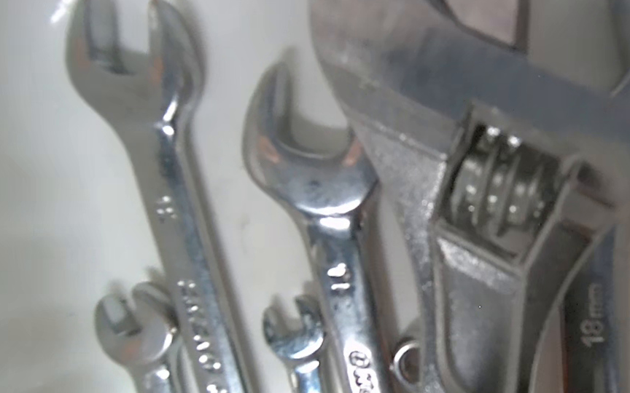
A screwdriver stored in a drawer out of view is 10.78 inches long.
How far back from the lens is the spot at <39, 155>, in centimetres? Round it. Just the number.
13
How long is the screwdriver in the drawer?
The screwdriver in the drawer is 10.78 inches long.
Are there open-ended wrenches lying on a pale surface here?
Yes, there are.
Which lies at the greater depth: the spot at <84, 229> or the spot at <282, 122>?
spot at <84, 229>
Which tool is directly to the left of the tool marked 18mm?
The big adjustable wrench is directly to the left of the tool marked 18mm.
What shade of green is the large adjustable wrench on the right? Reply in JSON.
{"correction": "The large adjustable wrench is not green", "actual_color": "silver"}
